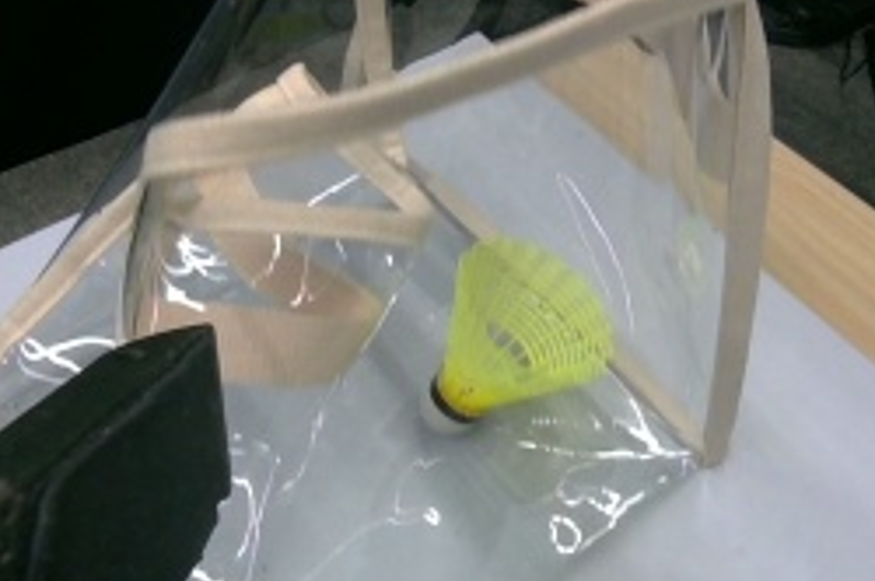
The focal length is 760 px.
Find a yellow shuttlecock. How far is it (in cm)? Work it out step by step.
Pixel: (530, 348)
Opposite edges: (451, 328), (604, 365)
Apparent span = √((604 - 451)² + (365 - 328)²) = 157 px
Actual span ≈ 6.0 cm
Distance from the camera = focal length × actual span / apparent span = 760 × 6.0 / 157 = 29.0 cm
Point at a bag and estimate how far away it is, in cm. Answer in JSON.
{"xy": [467, 334], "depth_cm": 29.2}
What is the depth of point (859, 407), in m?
0.327
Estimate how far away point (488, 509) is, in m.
0.301
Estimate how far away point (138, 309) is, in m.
0.229
